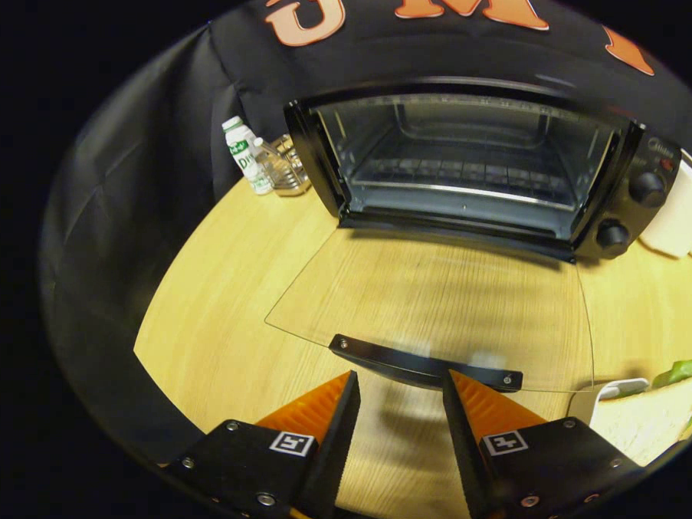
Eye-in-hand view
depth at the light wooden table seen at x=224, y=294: 317 mm
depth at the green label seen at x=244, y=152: 348 mm
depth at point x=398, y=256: 253 mm
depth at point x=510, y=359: 163 mm
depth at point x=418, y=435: 150 mm
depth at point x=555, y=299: 171 mm
